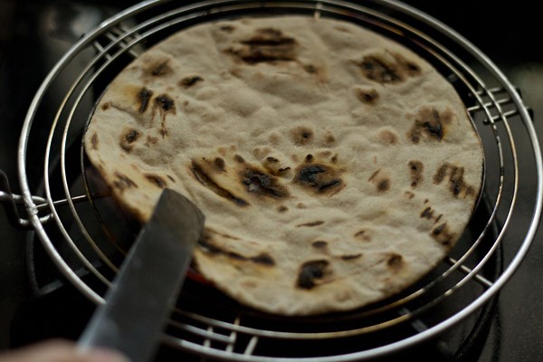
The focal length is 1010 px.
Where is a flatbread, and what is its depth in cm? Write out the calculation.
Pixel: (296, 157)
Endpoints: (100, 100), (472, 209)
Apparent span = sqrt((472 - 100)**2 + (209 - 100)**2) = 388 px
Actual span ~ 17.0 cm
Depth = focal length * actual span / apparent span = 1010 * 17.0 / 388 = 44.3 cm
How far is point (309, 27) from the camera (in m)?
0.496
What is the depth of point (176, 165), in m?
0.434
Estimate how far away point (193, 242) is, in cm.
39.4
